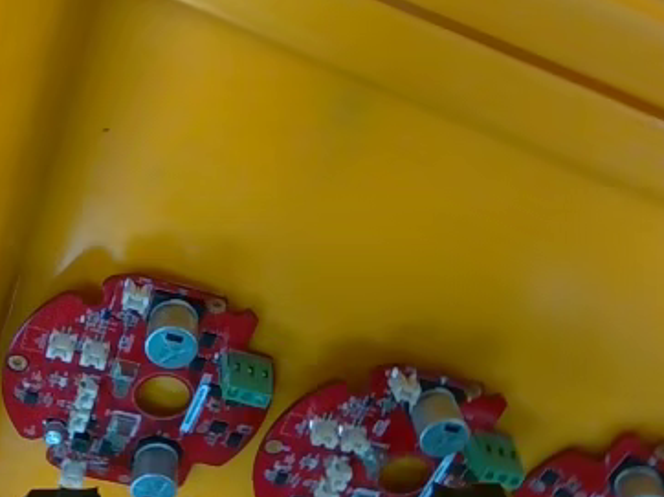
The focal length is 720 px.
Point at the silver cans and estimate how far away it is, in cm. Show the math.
Pixel: (173, 321)
Endpoints: (171, 299), (171, 369)
Size in the image = 369 - 299 = 70 px
Physical size ~ 2.1 cm
Distance from the camera = focal length * physical size / size in the image = 720 * 2.1 / 70 = 21.6 cm
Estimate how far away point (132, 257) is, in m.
0.24
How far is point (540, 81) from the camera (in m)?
0.14
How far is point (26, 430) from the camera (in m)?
0.25
